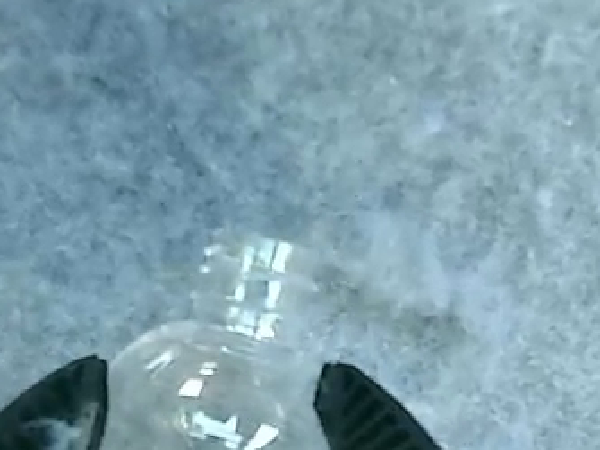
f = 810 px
From the camera, how far is point (378, 106)? No need to be exact. Answer: 13 centimetres
Tell me the distance between the camera and point (342, 237). No need to be exact. Answer: 14 centimetres
From where this photo was taken, how far away is point (43, 60)? No need to be exact. Answer: 12 centimetres
Judge whether point (550, 250) lies more than 20 centimetres away from the camera. Return a boolean. Answer: False
